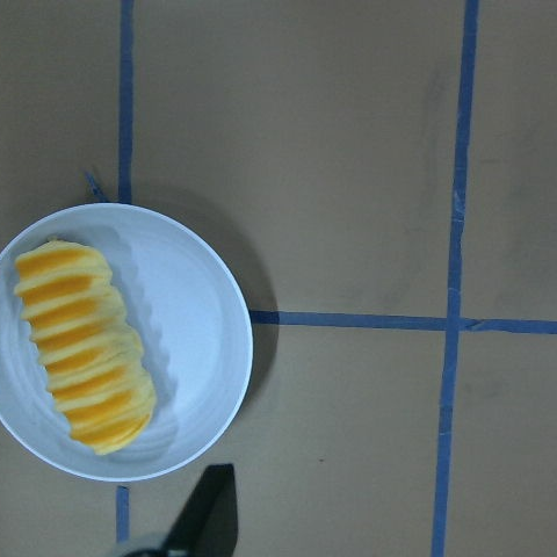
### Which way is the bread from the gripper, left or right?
Hmm, left.

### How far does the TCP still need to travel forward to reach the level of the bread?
Still 20.4 cm.

